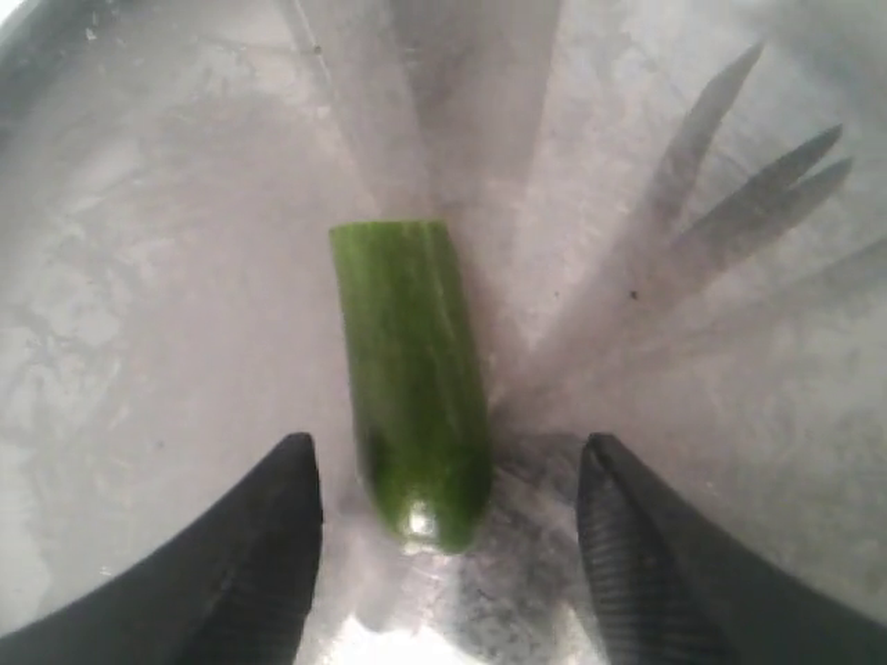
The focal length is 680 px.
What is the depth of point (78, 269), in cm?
15.8
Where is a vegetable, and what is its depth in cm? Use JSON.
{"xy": [417, 387], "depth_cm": 12.6}
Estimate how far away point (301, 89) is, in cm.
16.0
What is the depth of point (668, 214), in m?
0.15
